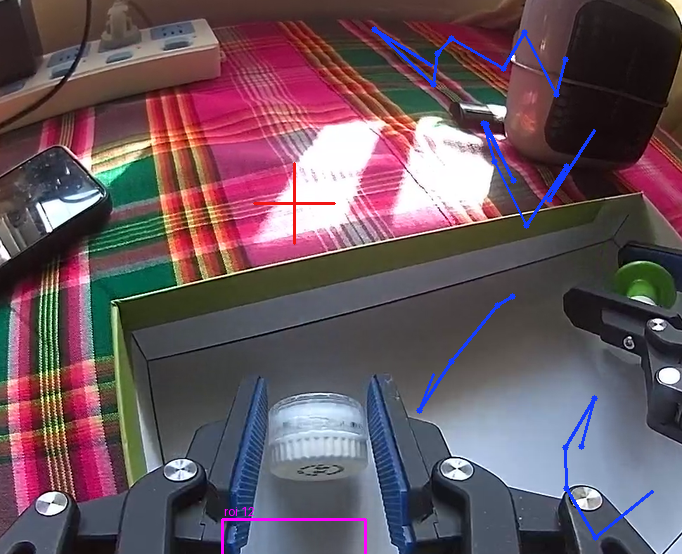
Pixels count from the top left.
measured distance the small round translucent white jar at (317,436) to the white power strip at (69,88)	10.6in
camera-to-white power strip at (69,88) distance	8.9in
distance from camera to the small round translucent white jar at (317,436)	4.1in
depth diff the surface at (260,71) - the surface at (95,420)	6.5in
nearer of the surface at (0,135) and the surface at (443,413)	the surface at (443,413)
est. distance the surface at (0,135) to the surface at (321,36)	11.0in
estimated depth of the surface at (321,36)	13.6in
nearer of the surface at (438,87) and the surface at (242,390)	the surface at (242,390)
